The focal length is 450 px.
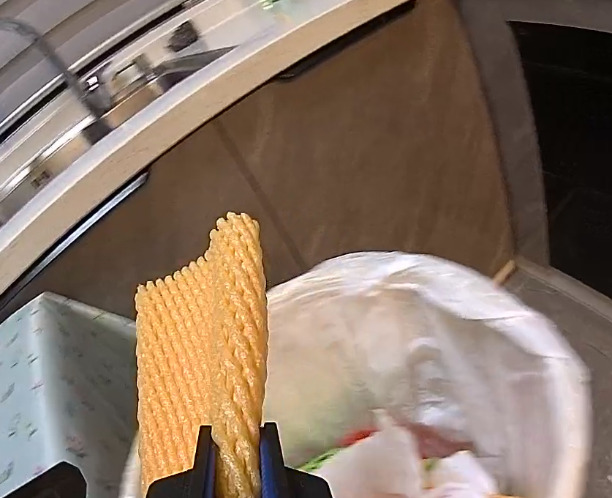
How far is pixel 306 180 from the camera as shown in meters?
0.665

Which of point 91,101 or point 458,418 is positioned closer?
point 458,418

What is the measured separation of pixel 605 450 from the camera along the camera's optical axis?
2.281ft

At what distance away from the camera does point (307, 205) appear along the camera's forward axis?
2.230ft

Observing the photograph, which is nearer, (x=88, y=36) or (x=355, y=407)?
(x=355, y=407)

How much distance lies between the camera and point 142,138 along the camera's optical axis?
1.649ft

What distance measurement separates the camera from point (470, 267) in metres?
0.974

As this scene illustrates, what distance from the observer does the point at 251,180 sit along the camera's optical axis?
0.616m

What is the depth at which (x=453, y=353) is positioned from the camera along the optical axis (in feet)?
0.917

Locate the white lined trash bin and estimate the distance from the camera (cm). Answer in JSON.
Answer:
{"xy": [558, 378], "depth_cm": 17.8}

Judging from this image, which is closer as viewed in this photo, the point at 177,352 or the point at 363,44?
the point at 177,352

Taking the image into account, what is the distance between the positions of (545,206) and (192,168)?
2.432ft

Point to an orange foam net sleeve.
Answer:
(199, 349)

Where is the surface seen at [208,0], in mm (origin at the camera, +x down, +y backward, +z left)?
(-647, -1022, 220)

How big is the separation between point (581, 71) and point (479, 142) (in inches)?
11.19

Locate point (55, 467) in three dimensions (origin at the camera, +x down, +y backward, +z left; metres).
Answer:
(0.077, -0.132, 0.090)

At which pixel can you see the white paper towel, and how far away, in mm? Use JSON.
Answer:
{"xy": [411, 482], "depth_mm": 266}

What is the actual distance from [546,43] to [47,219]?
784 mm

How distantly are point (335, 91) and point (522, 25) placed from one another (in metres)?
0.360

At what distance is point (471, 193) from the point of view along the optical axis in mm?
891
